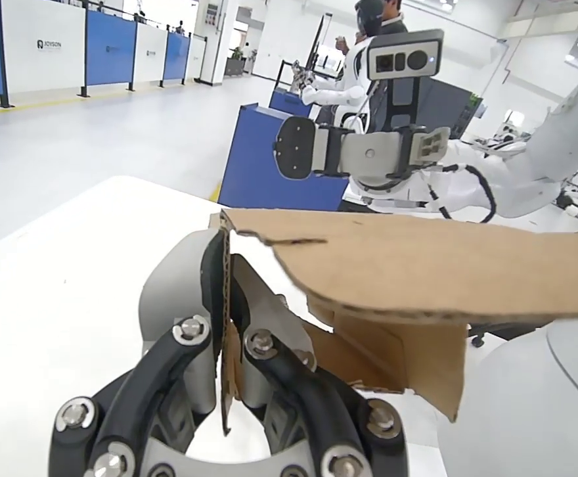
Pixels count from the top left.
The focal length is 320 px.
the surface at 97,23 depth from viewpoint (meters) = 3.670
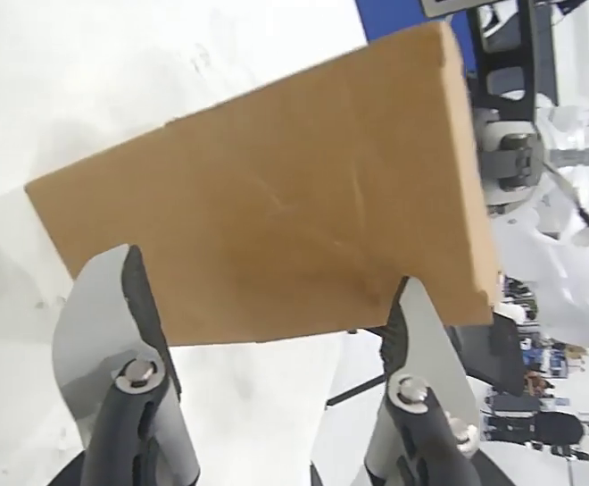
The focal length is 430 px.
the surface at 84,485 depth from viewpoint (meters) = 0.065
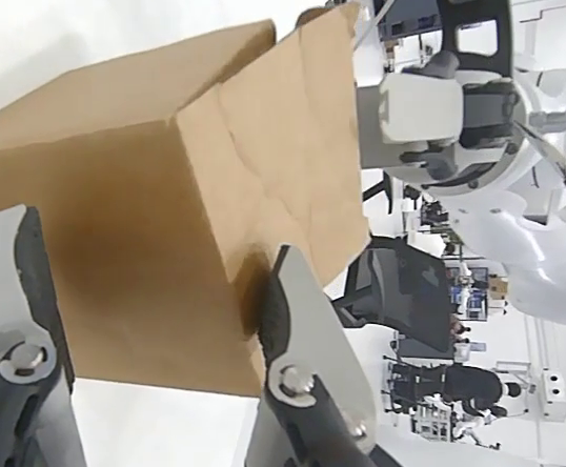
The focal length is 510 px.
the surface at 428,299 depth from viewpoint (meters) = 1.763
